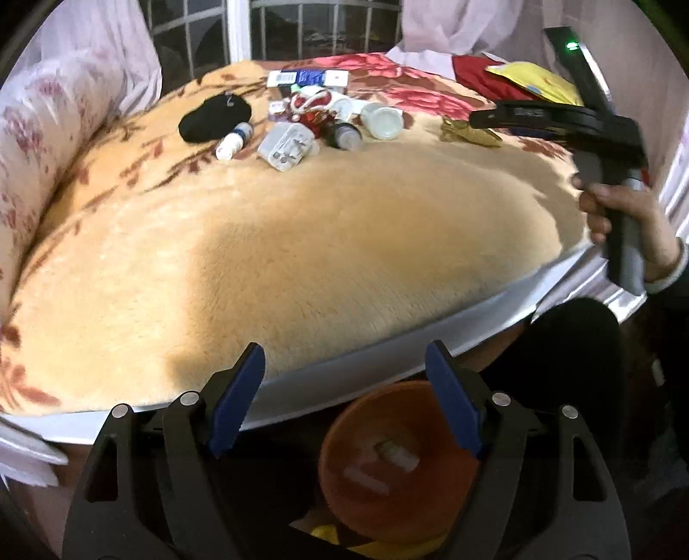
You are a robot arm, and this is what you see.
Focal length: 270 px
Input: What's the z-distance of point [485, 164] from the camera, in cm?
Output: In this image, the depth of point [485, 164] is roughly 21.4 cm.
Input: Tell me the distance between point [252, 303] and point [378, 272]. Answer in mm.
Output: Point [252, 303] and point [378, 272] are 68 mm apart.
